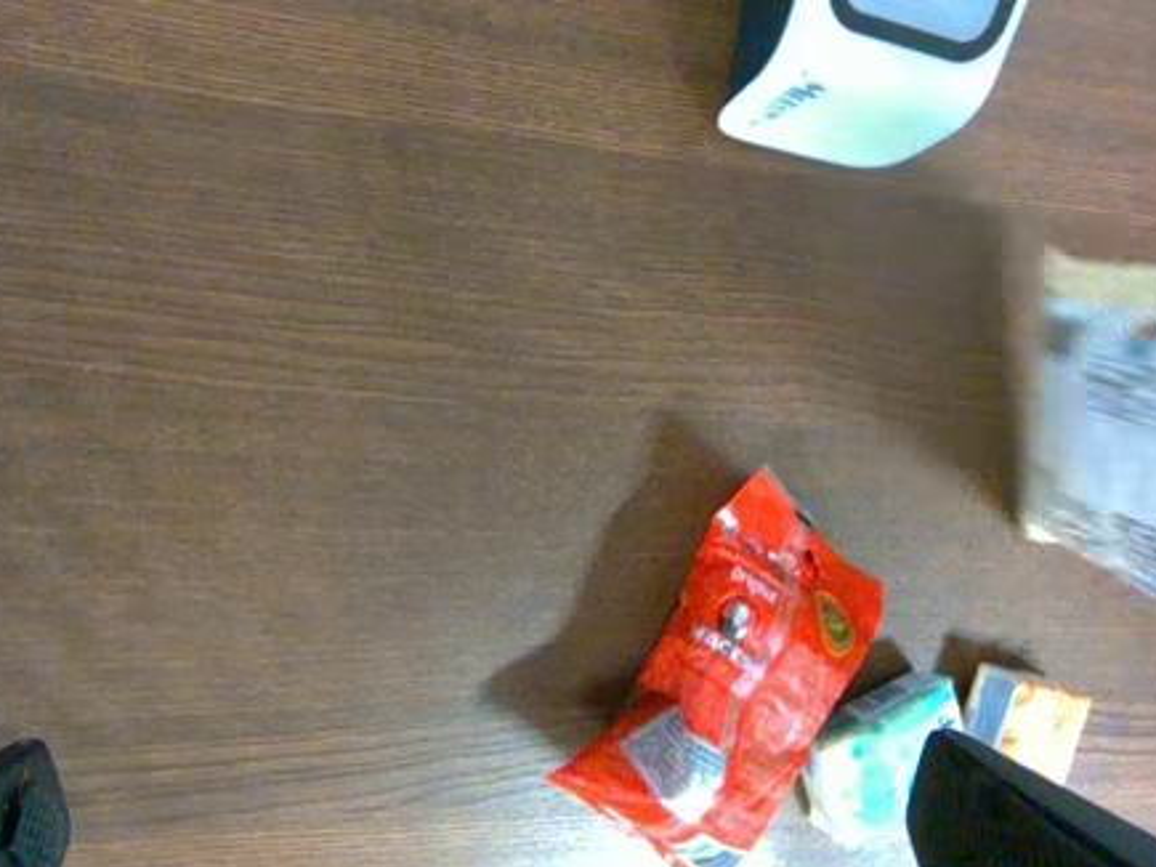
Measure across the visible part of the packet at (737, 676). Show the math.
Actual size ≈ 14.1 cm
Edges: (639, 833), (823, 540)
Size in the image = √((823 − 639)² + (833 − 540)²) = 346 px
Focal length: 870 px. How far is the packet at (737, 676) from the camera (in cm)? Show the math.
Distance from the camera = focal length × actual size ÷ size in the image = 870 × 14.1 ÷ 346 = 35.5 cm
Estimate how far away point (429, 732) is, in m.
0.360
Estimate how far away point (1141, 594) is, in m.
0.443
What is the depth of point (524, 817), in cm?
37.4
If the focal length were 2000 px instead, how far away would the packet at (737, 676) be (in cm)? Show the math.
Distance from the camera = focal length × actual size ÷ size in the image = 2000 × 14.1 ÷ 346 = 81.5 cm
